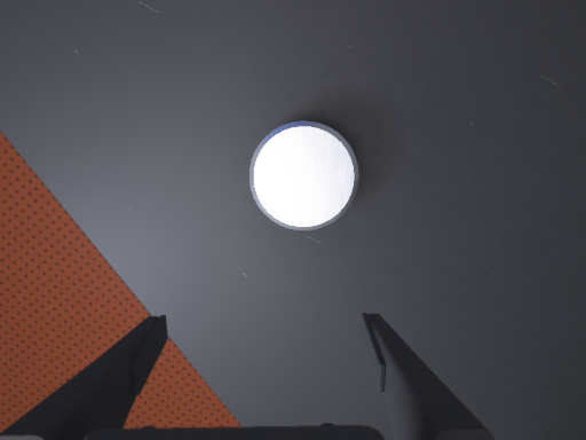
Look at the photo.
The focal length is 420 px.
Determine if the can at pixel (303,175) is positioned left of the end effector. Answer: no
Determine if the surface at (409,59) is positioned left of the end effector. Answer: no
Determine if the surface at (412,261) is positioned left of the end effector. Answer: no
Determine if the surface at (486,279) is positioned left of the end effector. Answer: no
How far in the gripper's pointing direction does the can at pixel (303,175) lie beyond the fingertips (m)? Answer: 0.172m
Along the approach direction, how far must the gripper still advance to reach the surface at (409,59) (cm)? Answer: 20.9cm
